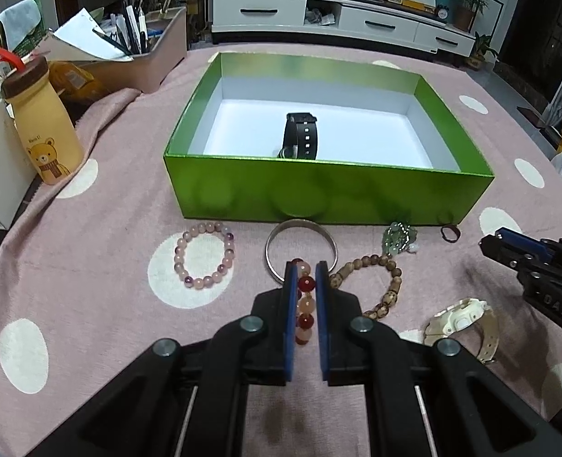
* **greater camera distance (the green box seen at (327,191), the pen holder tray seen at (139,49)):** pen holder tray
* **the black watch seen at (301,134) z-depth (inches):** 9.0
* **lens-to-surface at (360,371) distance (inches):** 2.6
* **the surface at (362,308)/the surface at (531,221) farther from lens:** surface at (531,221)
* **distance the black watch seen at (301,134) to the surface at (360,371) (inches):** 7.9
